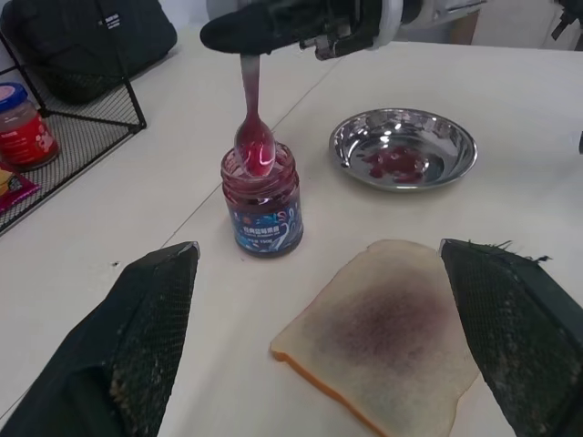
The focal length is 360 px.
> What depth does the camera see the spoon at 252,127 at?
About 23.2 centimeters
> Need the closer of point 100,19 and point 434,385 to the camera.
Point 434,385
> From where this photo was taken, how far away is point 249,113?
About 23.0 centimeters
